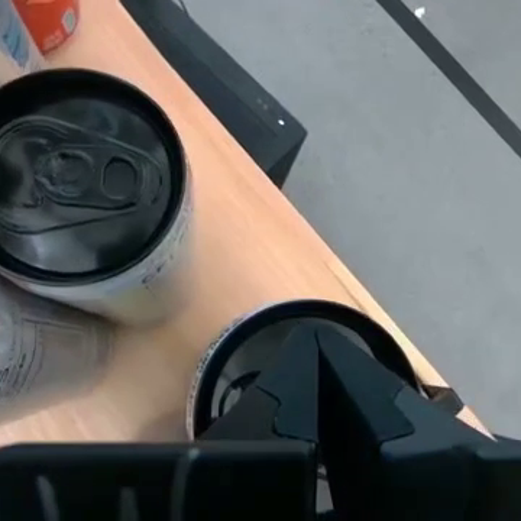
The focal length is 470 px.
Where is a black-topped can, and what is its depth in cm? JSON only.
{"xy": [70, 178], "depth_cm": 11.4}
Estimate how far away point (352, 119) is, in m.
1.41
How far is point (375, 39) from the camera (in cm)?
147.9
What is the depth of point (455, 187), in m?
1.42
